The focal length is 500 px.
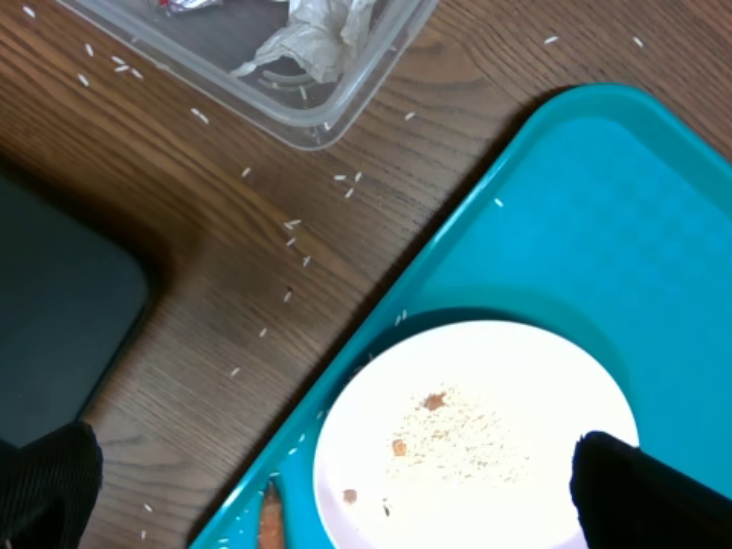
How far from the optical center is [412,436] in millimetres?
292

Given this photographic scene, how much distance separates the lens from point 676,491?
7.2 cm

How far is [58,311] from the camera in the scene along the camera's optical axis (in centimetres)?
26.9

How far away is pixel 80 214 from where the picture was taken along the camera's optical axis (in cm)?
26.5

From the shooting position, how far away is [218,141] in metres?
0.262

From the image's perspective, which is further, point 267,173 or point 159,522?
point 159,522

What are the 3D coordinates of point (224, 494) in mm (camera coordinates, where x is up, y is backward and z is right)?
(-138, -304, -89)

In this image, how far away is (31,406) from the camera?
11.02 inches

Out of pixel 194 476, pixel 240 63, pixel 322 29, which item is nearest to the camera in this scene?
pixel 322 29

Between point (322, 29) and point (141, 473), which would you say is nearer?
point (322, 29)

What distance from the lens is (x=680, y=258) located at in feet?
0.951

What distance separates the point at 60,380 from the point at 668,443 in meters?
0.369

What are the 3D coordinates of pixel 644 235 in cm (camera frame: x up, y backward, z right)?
(2.2, -28.6, 15.6)

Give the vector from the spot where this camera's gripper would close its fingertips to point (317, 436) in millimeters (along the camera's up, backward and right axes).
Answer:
(-63, -201, -23)

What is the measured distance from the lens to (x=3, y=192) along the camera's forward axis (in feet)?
0.827

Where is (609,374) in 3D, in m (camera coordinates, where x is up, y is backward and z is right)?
(-0.059, -0.301, 0.144)

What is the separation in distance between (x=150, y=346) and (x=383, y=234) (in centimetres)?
15.0

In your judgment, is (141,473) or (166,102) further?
(141,473)

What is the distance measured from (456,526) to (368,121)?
0.248 metres

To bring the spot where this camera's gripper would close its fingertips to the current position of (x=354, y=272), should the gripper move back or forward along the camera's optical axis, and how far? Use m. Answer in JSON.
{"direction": "forward", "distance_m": 0.187}

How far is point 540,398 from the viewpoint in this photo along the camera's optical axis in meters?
0.293

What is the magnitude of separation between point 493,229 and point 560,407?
113 millimetres

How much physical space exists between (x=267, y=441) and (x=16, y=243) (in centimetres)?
18.1

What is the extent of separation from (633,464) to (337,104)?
225 millimetres

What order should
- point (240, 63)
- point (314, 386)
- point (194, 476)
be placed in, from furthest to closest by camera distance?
point (194, 476), point (314, 386), point (240, 63)

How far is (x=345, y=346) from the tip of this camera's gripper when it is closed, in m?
0.182

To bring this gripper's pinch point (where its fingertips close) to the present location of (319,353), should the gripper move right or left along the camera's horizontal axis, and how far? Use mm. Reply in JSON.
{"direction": "left", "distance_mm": 21}
